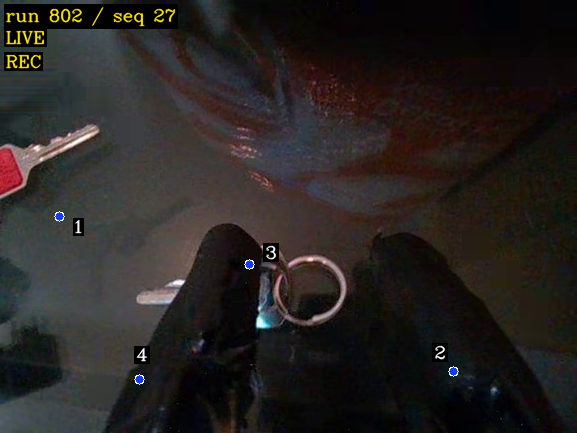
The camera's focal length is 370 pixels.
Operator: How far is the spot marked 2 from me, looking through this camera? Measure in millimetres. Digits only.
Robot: 59
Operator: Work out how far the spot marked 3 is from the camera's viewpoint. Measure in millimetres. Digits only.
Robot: 84
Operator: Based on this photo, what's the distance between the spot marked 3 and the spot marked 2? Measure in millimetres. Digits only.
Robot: 46
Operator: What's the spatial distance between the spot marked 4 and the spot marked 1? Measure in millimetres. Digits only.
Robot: 109
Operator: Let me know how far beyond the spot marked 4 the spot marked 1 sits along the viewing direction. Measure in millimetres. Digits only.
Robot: 84
